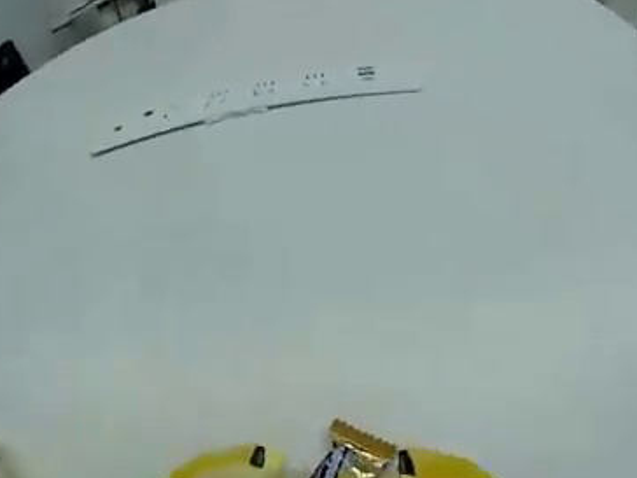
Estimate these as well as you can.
For this image, determine the depth of the small gold-wrapped candy seen at x=335, y=471. [centimeters] Round it. 11
What is the depth value of the white worktop seen at x=478, y=240 in centimeters? Round it. 17
What's the camera depth reading for point x=105, y=468 in centimeters? Round it. 13
Say the depth of point x=567, y=14. [centimeters] Round it. 37
